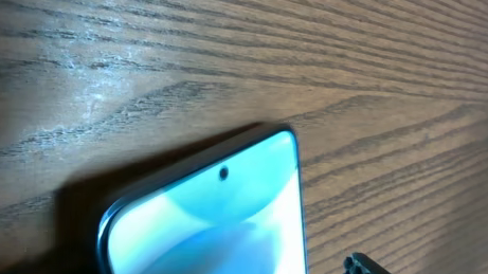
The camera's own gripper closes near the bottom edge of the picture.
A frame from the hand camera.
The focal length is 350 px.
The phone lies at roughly 9.3 cm from the camera.
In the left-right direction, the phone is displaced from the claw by 0.5 cm to the left.
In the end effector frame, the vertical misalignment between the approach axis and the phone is 0.6 cm up.
